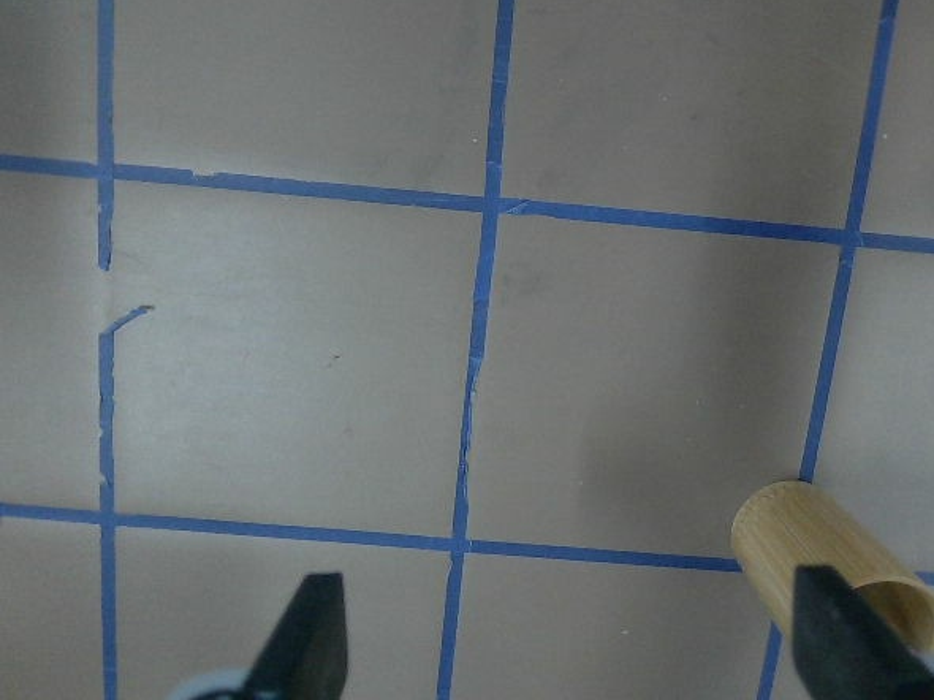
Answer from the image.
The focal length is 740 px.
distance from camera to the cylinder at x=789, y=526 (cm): 46.6
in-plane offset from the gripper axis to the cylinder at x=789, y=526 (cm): right 16.4; down 10.6
